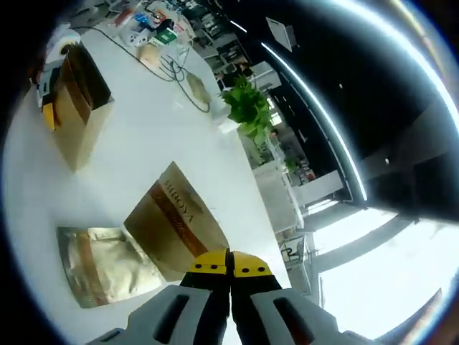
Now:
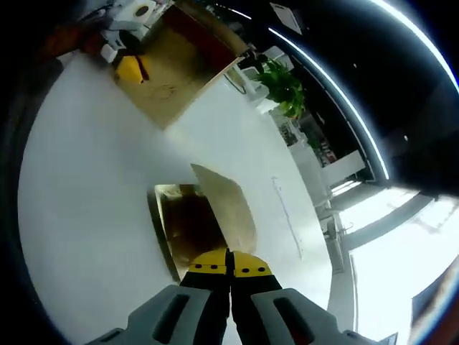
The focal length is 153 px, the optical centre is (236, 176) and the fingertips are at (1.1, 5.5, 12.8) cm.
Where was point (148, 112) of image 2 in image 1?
[64, 154]
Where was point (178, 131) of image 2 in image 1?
[93, 170]
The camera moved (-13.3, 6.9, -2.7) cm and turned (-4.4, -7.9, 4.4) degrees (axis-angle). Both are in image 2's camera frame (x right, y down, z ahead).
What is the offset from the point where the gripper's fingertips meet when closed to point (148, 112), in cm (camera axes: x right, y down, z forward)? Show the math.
Same point in image 1: (64, 154)
Lens distortion: too large to triangulate
Depth ~ 18.2 cm
Right of the camera ~ -12.9 cm
Down from the camera ~ -9.4 cm
From the fingertips = (right, down, depth) - fingertips = (-12.9, -9.4, 18.2) - (1.1, 5.5, 12.8) = (-14.0, -14.9, 5.4) cm
Between the fingers? no
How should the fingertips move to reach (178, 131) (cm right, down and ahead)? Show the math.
Same point in image 1: (93, 170)
Lens distortion: too large to triangulate
Depth ~ 23.5 cm
Right of the camera ~ -9.7 cm
Down from the camera ~ -7.6 cm
From the fingertips = (right, down, depth) - fingertips = (-9.7, -7.6, 23.5) - (1.1, 5.5, 12.8) = (-10.8, -13.1, 10.7) cm
Between the fingers? no
